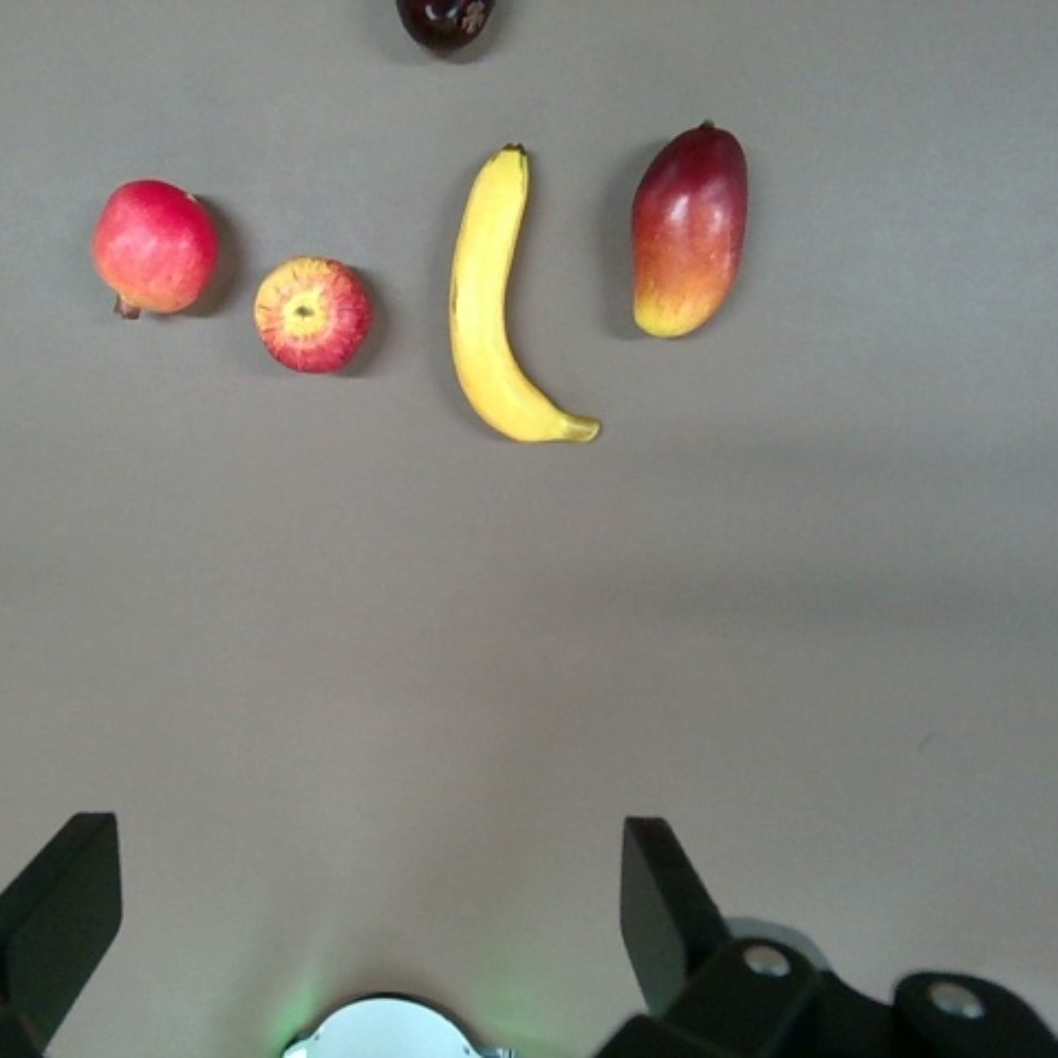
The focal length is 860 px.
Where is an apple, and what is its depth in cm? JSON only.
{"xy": [311, 303], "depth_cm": 52.5}
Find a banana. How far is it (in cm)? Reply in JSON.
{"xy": [516, 408], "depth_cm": 56.1}
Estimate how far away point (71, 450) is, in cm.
62.5
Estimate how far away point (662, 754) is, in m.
0.641
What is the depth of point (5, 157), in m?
0.579
